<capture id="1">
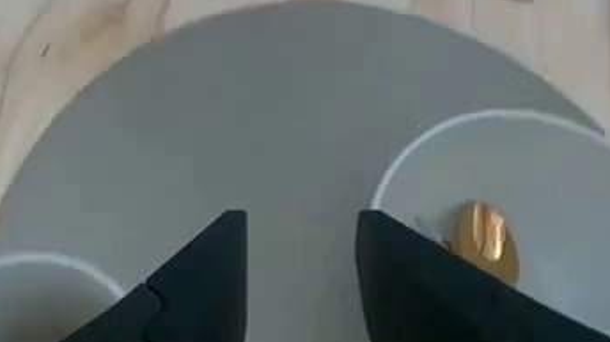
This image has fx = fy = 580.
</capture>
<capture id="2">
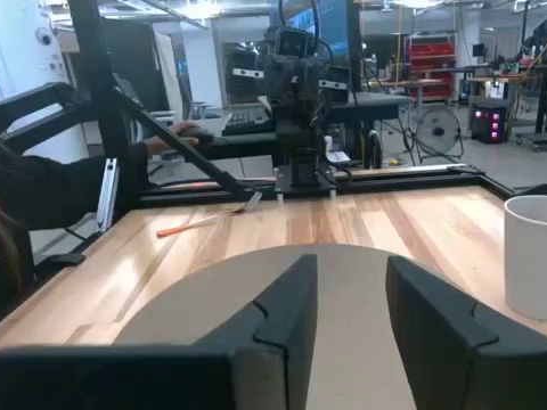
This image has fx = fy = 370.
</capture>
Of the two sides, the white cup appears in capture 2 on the right.
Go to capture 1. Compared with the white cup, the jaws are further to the right in the image.
